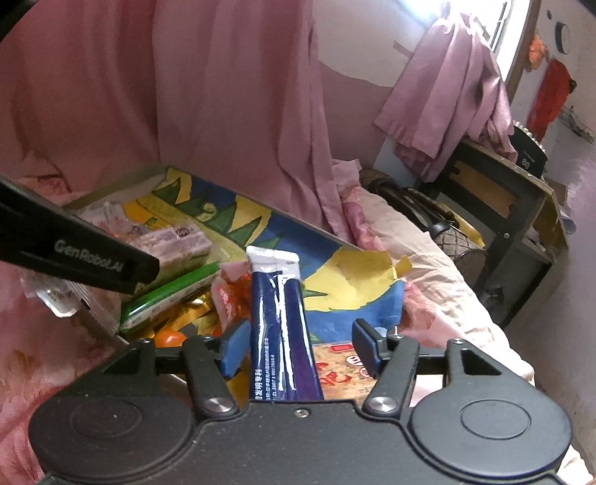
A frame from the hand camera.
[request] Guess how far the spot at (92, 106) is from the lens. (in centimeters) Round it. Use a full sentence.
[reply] In this image, the depth of the spot at (92, 106) is roughly 30 cm.
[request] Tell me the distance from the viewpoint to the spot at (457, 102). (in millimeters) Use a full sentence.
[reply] In camera coordinates, the spot at (457, 102) has a depth of 542 mm.
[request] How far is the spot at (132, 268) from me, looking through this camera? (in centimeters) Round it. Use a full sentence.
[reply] From the lens, the spot at (132, 268) is about 10 cm away.
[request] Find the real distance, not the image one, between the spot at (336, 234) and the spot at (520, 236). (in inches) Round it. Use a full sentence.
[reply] In the real scene, the spot at (336, 234) and the spot at (520, 236) are separated by 20 in, point to point.
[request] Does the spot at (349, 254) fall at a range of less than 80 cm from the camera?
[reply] Yes
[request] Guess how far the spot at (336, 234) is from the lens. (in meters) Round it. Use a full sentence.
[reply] The distance between the lens and the spot at (336, 234) is 0.41 m.
